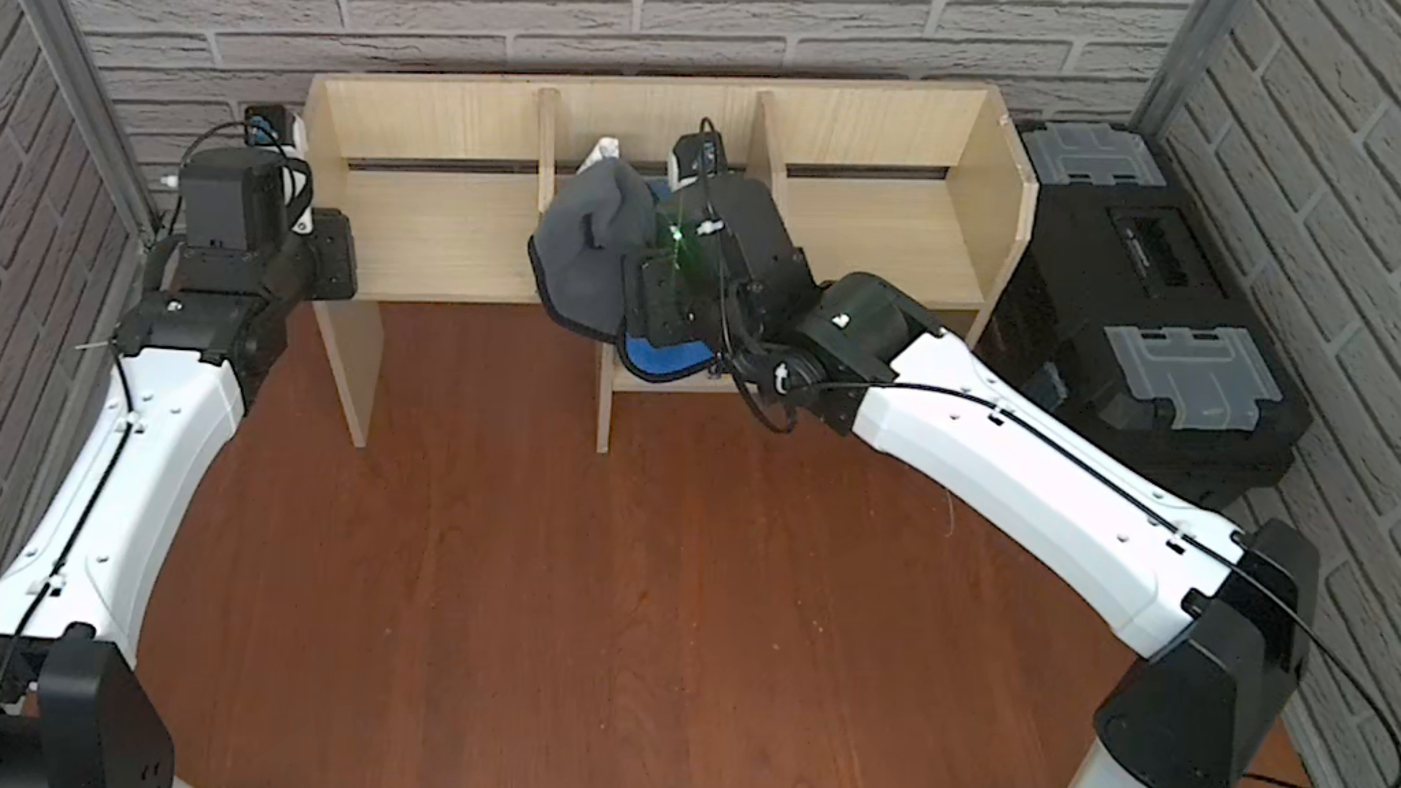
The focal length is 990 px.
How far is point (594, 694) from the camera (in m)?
0.872
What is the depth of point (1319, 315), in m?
0.890
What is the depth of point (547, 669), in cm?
88.6
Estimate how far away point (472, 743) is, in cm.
84.4
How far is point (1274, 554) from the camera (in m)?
0.456
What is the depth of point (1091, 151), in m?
1.063
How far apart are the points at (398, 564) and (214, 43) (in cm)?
59.2
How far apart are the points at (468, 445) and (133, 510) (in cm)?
55.8
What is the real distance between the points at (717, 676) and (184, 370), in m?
0.564
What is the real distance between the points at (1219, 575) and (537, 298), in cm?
49.1
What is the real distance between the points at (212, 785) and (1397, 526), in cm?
99.3
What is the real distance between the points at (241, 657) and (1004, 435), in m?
0.689
